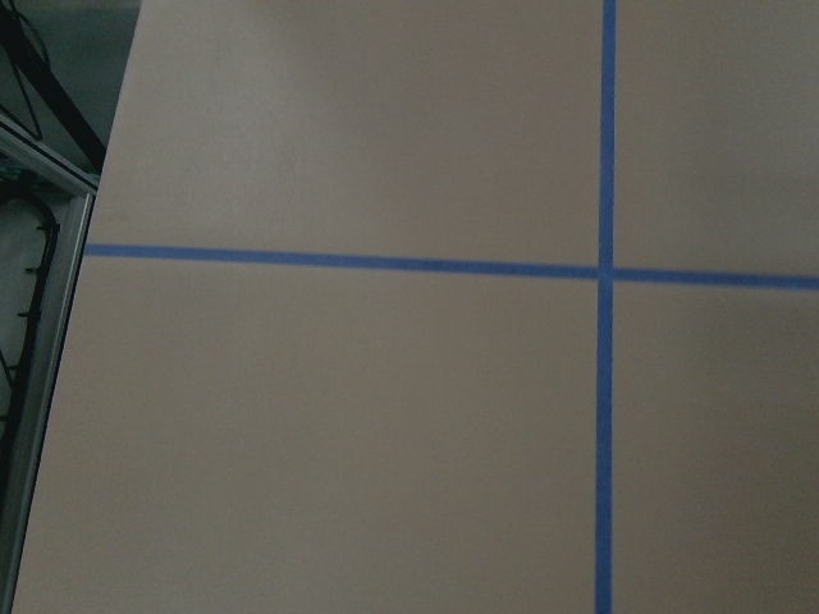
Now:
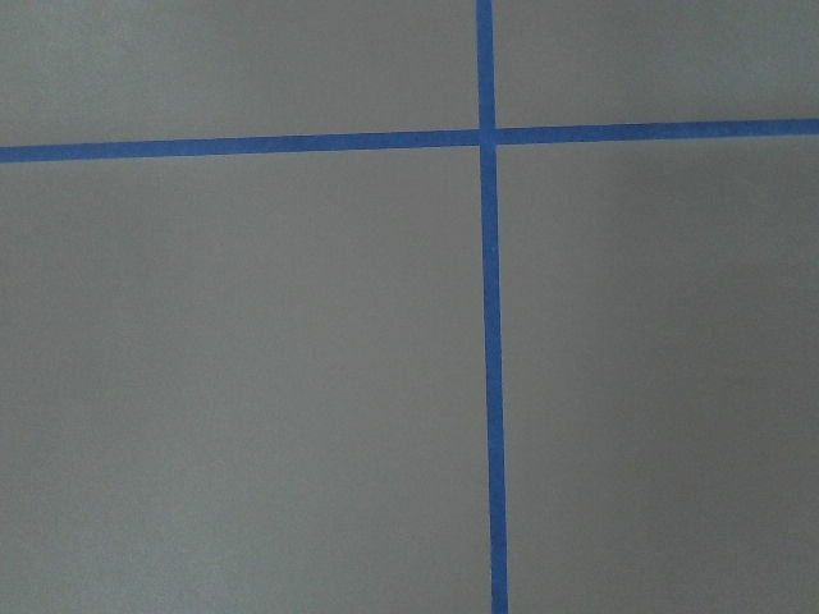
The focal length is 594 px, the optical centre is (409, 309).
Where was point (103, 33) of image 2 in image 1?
[290, 170]
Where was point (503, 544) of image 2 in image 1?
out of view
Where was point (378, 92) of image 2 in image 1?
[509, 230]
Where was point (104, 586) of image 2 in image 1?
out of view
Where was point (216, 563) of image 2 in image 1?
out of view
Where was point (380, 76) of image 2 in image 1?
[512, 218]
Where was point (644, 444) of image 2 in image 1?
out of view
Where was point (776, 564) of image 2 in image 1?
out of view
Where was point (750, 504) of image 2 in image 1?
out of view
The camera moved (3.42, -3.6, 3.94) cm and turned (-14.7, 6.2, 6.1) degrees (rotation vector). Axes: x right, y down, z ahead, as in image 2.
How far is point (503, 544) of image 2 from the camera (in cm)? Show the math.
Same point in image 1: out of view, so can't triangulate
Depth by eye ≈ 36.9 cm
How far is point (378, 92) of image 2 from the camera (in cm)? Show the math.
Same point in image 1: (509, 230)
Lens distortion: small
Corrected for the turn = (509, 230) rotated by (14.7, -6.2, -6.1) degrees = (431, 60)
Disparity in x = 431 - 378 = 53 px
Pixels from centre = 431 - 409 = 22 px
Depth = (focal length · move right - pixels from centre · move ahead) / disparity = (594 · 3.42 - 22 · 3.94) / 53 = (2031.48 - 86.68) / 53 = 1944.8 / 53 = 36.7 cm
